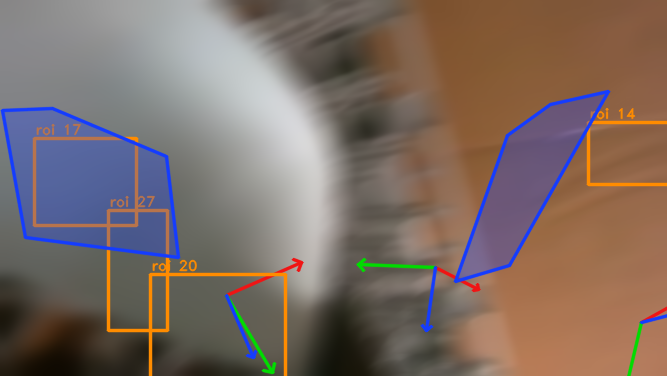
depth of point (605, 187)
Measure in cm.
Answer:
Roughly 48.2 centimetres from the viewpoint.
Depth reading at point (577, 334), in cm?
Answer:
Approximately 56.6 centimetres.
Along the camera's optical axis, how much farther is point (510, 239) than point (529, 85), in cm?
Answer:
8.0 centimetres farther.
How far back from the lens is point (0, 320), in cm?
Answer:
Approximately 16.9 centimetres.
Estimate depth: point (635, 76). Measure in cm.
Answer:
43.1 centimetres, roughly.
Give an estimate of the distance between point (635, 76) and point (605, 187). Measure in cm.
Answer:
It's about 12.1 centimetres.
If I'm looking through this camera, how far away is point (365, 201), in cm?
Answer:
Looks like 39.2 centimetres.
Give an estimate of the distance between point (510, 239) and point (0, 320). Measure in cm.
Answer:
About 53.9 centimetres.
